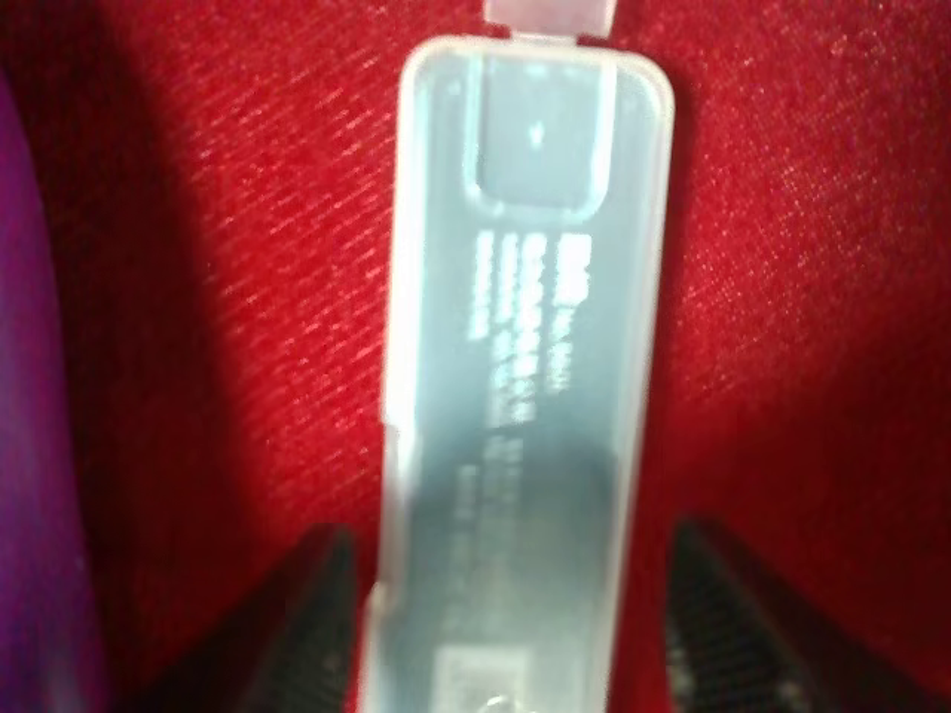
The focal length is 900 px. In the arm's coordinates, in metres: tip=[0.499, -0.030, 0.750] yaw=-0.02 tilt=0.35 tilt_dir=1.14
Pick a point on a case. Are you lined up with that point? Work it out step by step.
Case: at (520, 372)
Spot straight below the gripper: (508, 577)
Error right in the picture ≈ 0.001 m
Error up in the picture ≈ 0.028 m
Picture right, in the arm's axes = (cos(yaw), sin(yaw)) = (cos(-0.02), sin(-0.02)) = (1.000, -0.020)
Picture up, in the arm's axes = (-sin(yaw), cos(yaw)) = (0.020, 1.000)
Move = error right × picture right + error up × picture up = 0.001 × (1.000, -0.020) + 0.028 × (0.020, 1.000) = (0.002, 0.028) m
New position = tip + move = (0.499, -0.030) + (0.002, 0.028) = (0.501, -0.002) m
Distance to move = √(0.002² + 0.028²) = 0.028 m
Lined up (within 0.02 m)? 0.028 ≥ 0.02, so no
